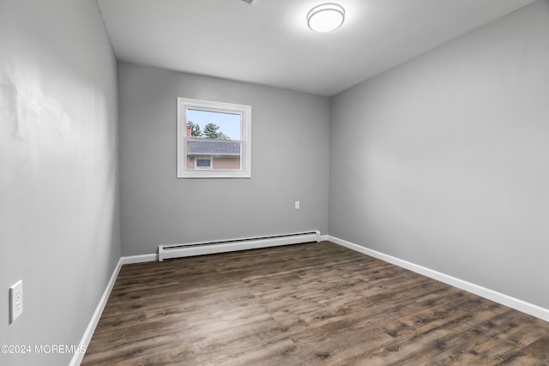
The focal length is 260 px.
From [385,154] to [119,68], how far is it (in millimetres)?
3544

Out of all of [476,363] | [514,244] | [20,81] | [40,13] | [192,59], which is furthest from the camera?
[192,59]

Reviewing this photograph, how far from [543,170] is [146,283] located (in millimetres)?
3659

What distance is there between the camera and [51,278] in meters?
1.14

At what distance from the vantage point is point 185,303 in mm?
2227

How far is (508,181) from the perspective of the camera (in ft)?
7.33

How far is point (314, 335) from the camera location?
1.77 meters

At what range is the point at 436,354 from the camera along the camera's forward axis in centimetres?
159

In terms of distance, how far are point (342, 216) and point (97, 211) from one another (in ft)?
10.9

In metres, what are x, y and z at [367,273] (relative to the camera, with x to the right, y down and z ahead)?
(1.06, 1.04, 2.95)

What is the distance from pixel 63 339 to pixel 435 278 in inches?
124

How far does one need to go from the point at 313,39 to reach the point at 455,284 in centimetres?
286

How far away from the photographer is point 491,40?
234 centimetres

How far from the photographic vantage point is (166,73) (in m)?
3.40

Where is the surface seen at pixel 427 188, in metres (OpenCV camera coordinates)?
(1.71, 0.06, 2.89)

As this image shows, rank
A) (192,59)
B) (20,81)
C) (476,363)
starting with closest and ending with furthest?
(20,81), (476,363), (192,59)

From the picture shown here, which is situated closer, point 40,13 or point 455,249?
point 40,13

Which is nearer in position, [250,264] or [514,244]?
[514,244]

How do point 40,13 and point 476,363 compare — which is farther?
point 476,363

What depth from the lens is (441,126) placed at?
2.74 metres

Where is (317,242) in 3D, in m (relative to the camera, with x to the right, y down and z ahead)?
(0.73, 1.00, 4.34)

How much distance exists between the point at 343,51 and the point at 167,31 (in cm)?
185

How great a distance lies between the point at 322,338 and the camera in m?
1.75
